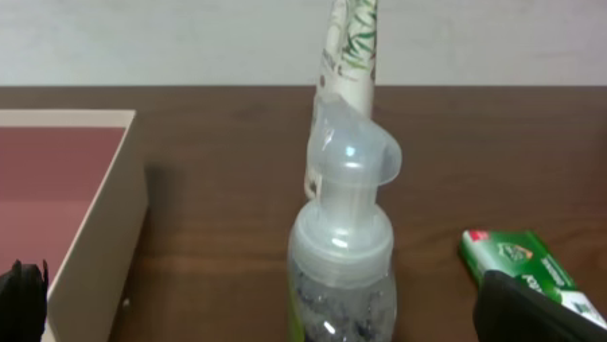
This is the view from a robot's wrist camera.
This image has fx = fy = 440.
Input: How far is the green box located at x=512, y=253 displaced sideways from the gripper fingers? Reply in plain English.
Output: The left/right displacement of the green box relative to the tool tip is 17.4 cm to the right.
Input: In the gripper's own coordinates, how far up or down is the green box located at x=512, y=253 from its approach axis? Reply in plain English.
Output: The TCP, moving up or down in the tool frame to center on the green box located at x=512, y=253, needs to go 12.3 cm down.
